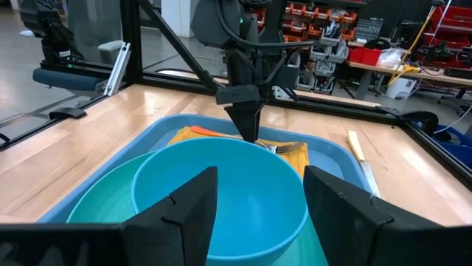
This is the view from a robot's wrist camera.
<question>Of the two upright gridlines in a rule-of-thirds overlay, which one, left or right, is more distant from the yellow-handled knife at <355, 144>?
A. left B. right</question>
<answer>A</answer>
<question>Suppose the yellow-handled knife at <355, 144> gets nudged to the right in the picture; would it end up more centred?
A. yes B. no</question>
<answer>B</answer>
